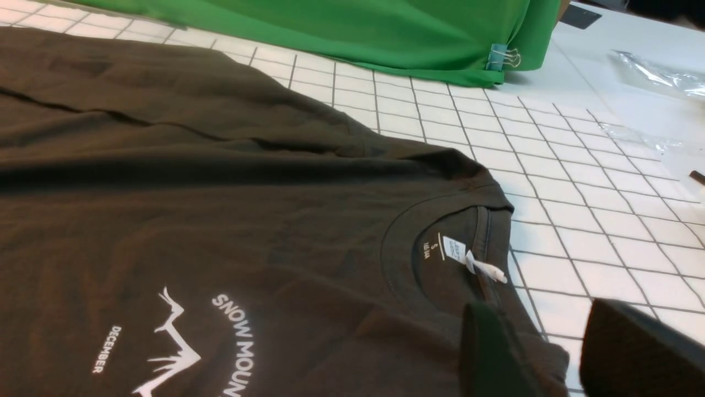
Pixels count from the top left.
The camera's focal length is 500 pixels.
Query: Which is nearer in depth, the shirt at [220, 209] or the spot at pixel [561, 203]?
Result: the shirt at [220, 209]
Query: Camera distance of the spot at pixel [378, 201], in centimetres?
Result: ~38.2cm
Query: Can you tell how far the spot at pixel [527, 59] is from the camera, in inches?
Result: ~25.3in
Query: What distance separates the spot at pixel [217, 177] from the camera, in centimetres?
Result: ~37.3cm
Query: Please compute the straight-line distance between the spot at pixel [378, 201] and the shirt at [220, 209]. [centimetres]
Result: ~11.6cm
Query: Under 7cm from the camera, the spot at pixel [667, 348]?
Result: nope
